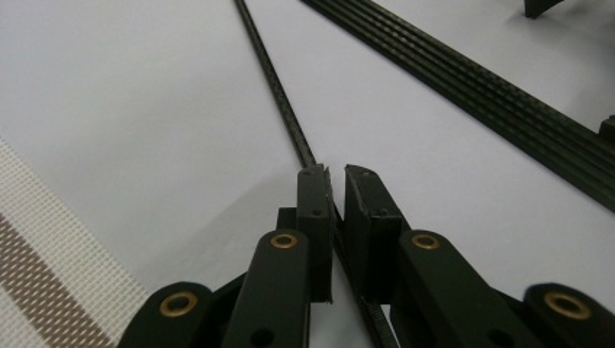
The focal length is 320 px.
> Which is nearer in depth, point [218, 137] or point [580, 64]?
point [218, 137]
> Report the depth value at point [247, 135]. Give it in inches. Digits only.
4.9
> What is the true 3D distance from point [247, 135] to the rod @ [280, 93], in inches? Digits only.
1.0
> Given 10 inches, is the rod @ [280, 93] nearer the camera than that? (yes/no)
yes
